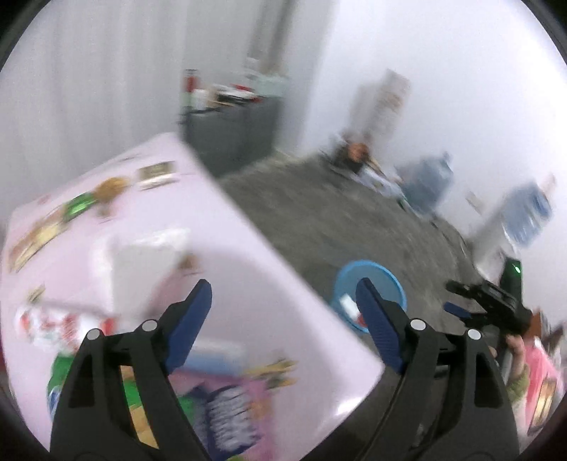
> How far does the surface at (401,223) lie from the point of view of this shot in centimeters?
In this image, the depth of the surface at (401,223) is roughly 122.8 centimeters.
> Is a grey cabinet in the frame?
yep
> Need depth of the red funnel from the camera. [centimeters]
I'd need a view that shows the red funnel, and this one doesn't.
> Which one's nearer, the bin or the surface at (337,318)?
Looking at the bin and the surface at (337,318), the camera sits closer to the surface at (337,318).
